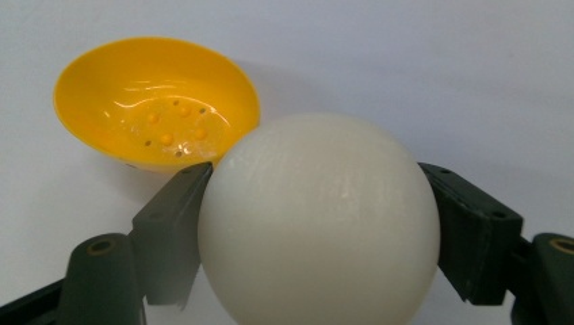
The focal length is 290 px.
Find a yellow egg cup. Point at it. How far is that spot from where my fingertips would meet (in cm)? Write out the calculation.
Where the fingertips would meet: pixel (309, 184), depth: about 11.2 cm
Yellow egg cup: pixel (156, 103), depth: about 19.0 cm
Forward = object depth - fingertip depth = 19.0 - 11.2 = 7.8 cm
Right of the fingertips: about -9.3 cm
Down from the fingertips: about -4.7 cm
Straight-line distance = sqrt(forward^2 + right^2 + down^2) = sqrt(7.8^2 + (-9.3)^2 + (-4.7)^2) = 13.0 cm
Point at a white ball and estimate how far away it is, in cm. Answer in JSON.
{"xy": [320, 230], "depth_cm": 6.4}
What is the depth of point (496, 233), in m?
0.065
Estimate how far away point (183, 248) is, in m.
0.071
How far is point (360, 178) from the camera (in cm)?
6.9
